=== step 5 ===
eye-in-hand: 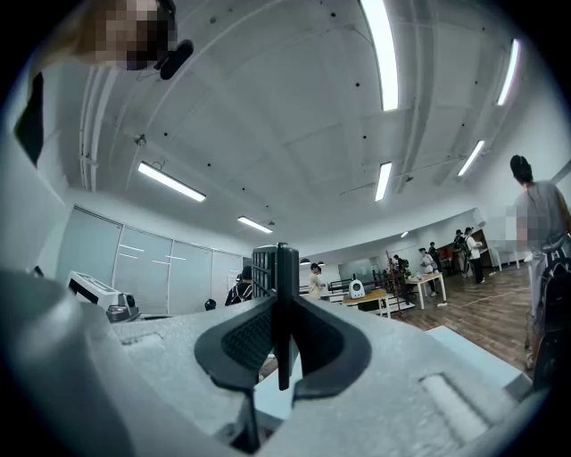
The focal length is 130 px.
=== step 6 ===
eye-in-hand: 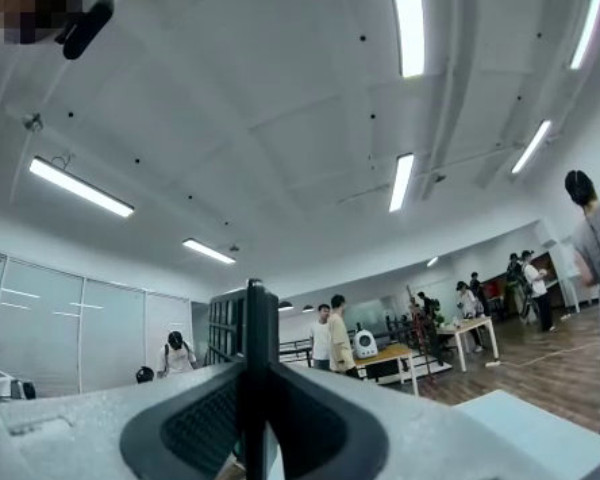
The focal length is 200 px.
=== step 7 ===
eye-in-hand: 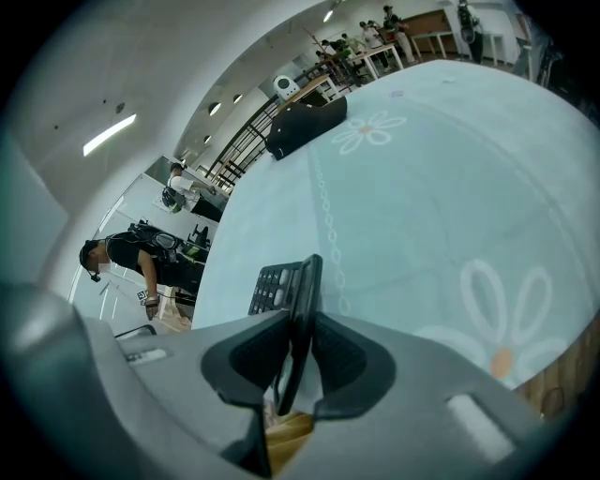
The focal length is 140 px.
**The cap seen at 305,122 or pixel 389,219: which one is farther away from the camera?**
The cap seen at 305,122

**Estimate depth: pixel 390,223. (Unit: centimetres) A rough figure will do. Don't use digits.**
Thirteen centimetres

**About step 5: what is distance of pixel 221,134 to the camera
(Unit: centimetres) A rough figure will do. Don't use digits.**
One hundred eighty-six centimetres

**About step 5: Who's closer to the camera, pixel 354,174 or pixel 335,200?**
Pixel 354,174

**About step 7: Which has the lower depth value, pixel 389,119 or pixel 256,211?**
Pixel 389,119

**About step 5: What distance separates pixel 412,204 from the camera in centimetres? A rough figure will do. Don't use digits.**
Three hundred twenty centimetres

